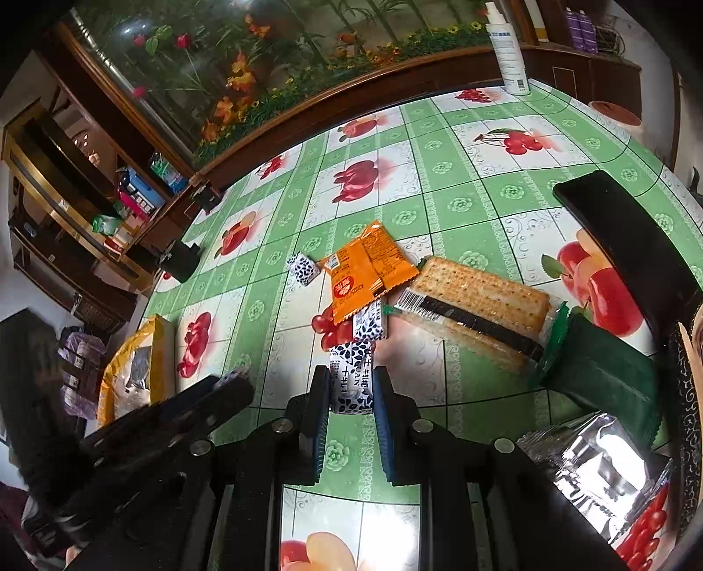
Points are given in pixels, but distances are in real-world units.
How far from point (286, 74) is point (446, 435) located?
133.1 centimetres

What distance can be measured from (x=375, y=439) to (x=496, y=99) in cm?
48.8

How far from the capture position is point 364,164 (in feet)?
1.055

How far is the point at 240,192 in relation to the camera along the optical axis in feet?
1.646

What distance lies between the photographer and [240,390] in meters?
0.149

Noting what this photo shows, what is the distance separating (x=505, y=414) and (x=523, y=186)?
19.6 centimetres

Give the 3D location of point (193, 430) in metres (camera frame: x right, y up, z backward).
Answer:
(-0.076, -0.063, -0.107)

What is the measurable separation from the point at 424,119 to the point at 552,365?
382mm

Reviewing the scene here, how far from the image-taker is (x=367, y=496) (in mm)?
129

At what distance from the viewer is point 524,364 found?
0.115m

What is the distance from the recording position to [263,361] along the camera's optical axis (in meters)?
0.223

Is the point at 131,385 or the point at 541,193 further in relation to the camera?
the point at 131,385

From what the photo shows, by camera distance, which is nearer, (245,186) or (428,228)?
(428,228)

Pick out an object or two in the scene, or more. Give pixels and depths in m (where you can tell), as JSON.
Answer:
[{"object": "long cracker pack", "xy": [479, 303], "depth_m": 0.142}, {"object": "green packet", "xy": [602, 374]}, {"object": "silver packet", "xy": [602, 466]}, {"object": "long black tray", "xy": [624, 237]}, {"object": "orange packet", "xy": [367, 272], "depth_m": 0.193}]

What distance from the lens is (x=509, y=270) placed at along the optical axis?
0.162 m

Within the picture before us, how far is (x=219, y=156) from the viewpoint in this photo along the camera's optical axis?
1.102 metres

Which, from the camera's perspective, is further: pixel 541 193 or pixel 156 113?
pixel 156 113

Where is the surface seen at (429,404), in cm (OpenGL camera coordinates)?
(4.8, -5.9, -14.5)
